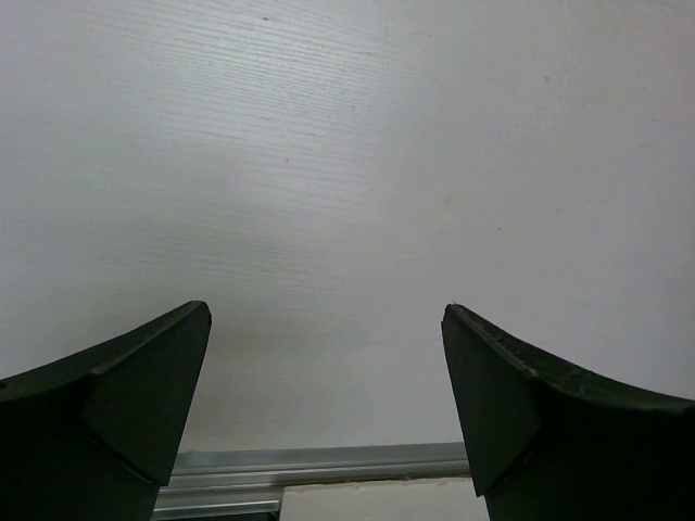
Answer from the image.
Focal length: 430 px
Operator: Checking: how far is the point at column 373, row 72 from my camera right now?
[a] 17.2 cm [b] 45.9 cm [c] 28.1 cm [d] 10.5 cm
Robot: [c] 28.1 cm
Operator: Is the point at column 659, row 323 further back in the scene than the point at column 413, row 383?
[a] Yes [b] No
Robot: [a] Yes
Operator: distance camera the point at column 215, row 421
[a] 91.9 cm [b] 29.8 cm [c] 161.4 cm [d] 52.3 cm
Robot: [b] 29.8 cm
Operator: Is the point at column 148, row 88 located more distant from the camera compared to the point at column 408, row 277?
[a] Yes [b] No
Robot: [b] No
